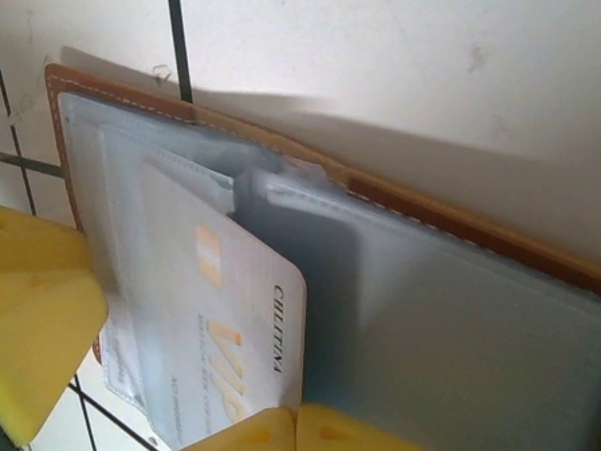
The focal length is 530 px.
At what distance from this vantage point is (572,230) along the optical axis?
0.233 feet

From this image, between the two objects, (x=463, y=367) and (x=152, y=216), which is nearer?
(x=463, y=367)

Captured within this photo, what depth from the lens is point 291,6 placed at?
9.0 cm

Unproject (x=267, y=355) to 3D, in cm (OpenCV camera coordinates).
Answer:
(-0.6, 2.2, 8.9)

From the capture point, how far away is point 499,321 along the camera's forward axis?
6.9 cm

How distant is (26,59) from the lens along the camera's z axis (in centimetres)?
15.9

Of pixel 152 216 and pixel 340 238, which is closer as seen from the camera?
pixel 340 238

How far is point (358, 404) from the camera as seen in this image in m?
0.087

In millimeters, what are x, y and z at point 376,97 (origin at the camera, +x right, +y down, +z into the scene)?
(12, -20, 84)

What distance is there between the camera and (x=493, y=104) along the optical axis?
0.239 feet

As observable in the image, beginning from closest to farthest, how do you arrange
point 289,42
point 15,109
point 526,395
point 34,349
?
point 526,395 < point 289,42 < point 34,349 < point 15,109

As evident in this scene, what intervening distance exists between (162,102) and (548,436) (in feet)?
0.322

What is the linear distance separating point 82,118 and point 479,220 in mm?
100

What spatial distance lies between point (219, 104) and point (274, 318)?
1.89 inches

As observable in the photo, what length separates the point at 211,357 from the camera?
10.5cm

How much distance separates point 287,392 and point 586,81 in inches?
2.49

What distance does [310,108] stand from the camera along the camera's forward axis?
0.307ft

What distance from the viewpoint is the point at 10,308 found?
0.113 meters

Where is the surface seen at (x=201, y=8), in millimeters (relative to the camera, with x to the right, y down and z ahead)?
(-19, -42, 104)

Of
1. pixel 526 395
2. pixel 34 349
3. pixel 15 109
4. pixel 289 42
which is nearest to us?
pixel 526 395

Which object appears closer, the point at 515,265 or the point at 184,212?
the point at 515,265
